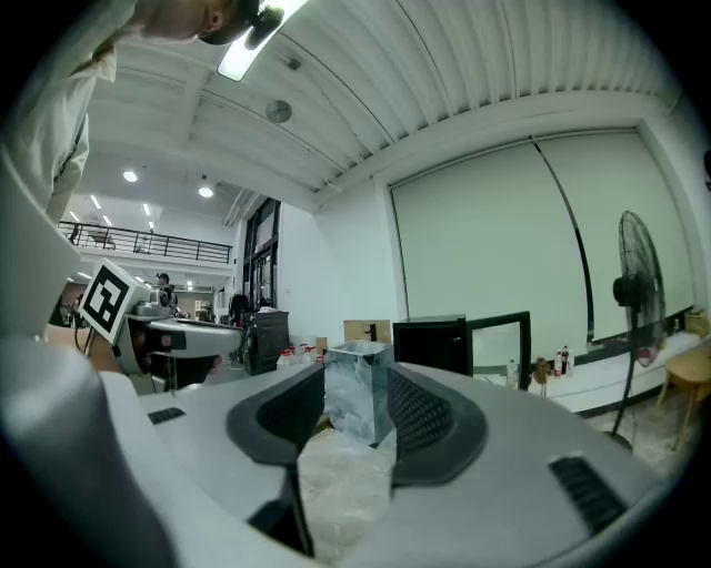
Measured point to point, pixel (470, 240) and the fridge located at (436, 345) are 1.09 metres apart.
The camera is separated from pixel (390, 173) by 1.69 metres.
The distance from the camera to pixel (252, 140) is 1.27 metres.
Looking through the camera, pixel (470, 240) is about 1.32 metres away.
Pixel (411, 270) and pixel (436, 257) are 0.27 metres apart.
